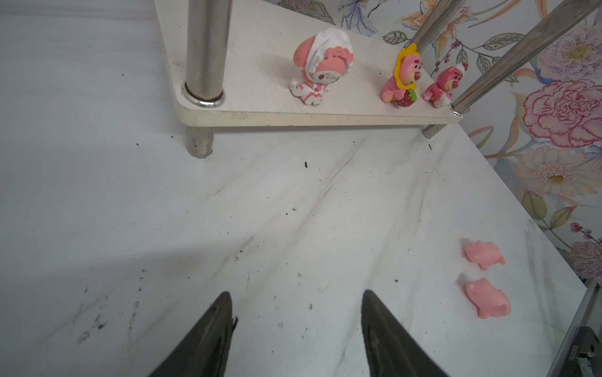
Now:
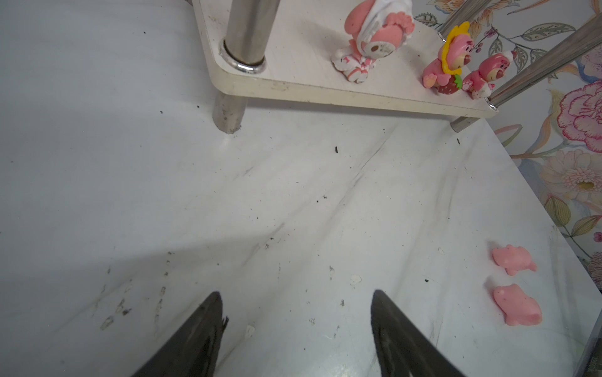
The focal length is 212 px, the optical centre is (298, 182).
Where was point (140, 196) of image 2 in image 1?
[116, 221]
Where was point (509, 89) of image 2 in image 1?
[469, 96]
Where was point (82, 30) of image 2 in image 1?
[66, 78]
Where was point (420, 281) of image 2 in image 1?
[390, 282]
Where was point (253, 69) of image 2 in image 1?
[213, 103]
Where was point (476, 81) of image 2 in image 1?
[435, 92]
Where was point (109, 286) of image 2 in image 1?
[86, 304]
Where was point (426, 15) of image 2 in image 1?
[396, 32]
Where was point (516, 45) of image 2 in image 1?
[479, 54]
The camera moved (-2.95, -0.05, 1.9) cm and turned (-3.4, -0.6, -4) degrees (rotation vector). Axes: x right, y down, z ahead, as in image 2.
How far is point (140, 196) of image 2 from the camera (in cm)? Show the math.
In image 1: (116, 221)
Lens distortion: small
Without the rotation = (116, 221) rotated by (3.4, 0.6, 4) degrees = (119, 195)
Parallax in x = 119 − 140 = -21 px
Pixels from centre = 119 − 298 = -179 px
Depth = (focal length × move right − pixels from centre × move ahead) / parallax = (212 × (-2.95) − (-179) × 1.9) / (-21) = (-625.4 − (-340.1)) / (-21) = -285.3 / (-21) = 13.6 cm
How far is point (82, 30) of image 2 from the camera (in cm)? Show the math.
In image 1: (66, 78)
Lens distortion: small, but non-square pixels can throw off triangulation
Depth by eye ≈ 16.8 cm
